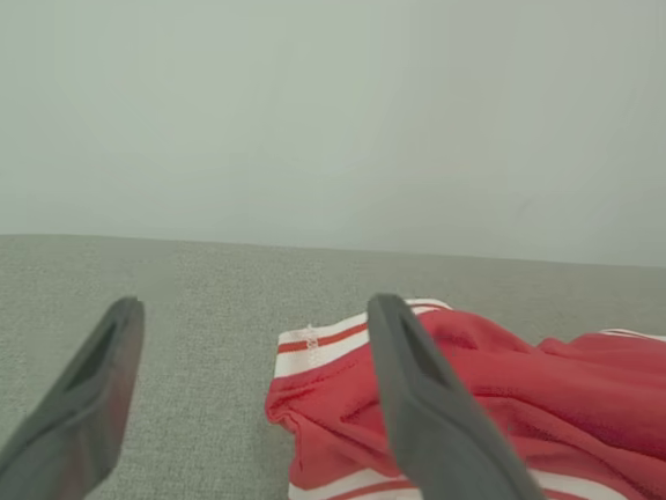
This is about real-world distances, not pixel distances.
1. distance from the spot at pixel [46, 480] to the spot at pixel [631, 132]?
0.663 metres
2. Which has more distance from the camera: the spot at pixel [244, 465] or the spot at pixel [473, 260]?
The spot at pixel [473, 260]
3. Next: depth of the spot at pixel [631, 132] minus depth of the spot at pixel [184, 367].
0.331 metres
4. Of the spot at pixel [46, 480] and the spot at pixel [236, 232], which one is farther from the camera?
The spot at pixel [236, 232]
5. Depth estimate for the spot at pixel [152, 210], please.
0.594 metres
